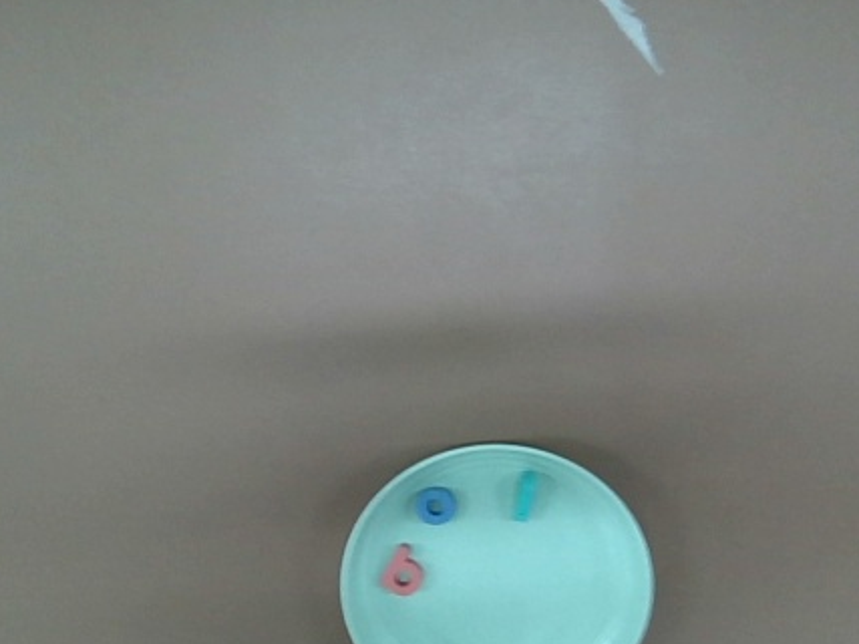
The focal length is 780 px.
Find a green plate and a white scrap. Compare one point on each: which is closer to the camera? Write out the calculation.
Green plate: at (526, 616), depth: about 52.3 cm
White scrap: at (630, 31), depth: about 44.1 cm
Comparison: 44.1 < 52.3
Answer: white scrap
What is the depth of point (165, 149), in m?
0.459
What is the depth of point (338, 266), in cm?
47.4
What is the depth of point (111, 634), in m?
0.534
